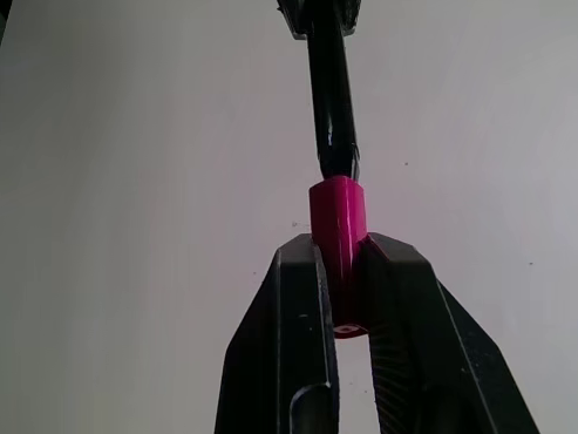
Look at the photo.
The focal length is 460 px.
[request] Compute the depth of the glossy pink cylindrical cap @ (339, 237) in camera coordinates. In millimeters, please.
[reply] 97
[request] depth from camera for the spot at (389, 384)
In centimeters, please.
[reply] 7.0
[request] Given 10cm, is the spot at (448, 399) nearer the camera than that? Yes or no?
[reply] Yes.
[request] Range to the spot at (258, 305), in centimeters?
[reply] 7.4
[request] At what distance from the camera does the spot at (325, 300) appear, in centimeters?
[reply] 7.3
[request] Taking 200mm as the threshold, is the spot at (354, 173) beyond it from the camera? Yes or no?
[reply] No.
